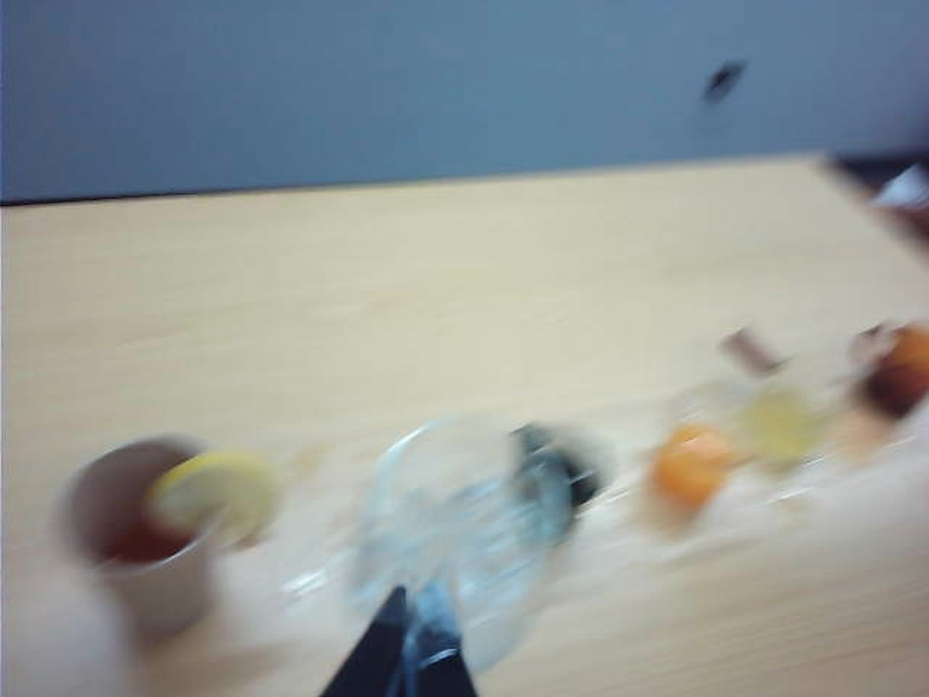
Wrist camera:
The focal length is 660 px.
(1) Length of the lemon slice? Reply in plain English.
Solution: The true length of the lemon slice, not its pixel size, is 57 mm.
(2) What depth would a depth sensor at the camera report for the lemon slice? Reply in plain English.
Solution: As far as I can tell, the lemon slice is 326 mm from the camera.
